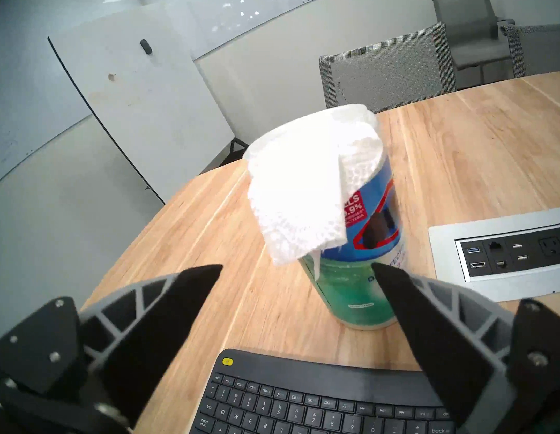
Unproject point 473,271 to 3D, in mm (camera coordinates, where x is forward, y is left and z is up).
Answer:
(255, -219, -65)

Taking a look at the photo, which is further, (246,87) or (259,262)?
(246,87)

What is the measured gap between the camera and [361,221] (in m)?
0.171

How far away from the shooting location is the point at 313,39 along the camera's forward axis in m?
1.991

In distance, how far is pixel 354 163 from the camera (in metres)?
0.137

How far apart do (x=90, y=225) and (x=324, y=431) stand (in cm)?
197.3

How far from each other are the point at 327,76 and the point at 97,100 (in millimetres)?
1534

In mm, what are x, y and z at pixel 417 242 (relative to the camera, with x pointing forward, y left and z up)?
(321, -184, -35)

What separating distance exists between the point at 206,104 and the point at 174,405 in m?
2.594

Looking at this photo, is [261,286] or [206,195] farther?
[206,195]

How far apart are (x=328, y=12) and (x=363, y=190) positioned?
93.13 inches

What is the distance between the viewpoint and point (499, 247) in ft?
0.844

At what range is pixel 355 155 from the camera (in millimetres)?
137

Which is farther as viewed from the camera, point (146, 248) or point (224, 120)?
point (224, 120)

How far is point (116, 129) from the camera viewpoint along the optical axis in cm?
161.6

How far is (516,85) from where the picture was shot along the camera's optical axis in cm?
49.2

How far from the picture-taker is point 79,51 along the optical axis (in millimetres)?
1348

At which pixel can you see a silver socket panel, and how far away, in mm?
(526, 249), 237 mm
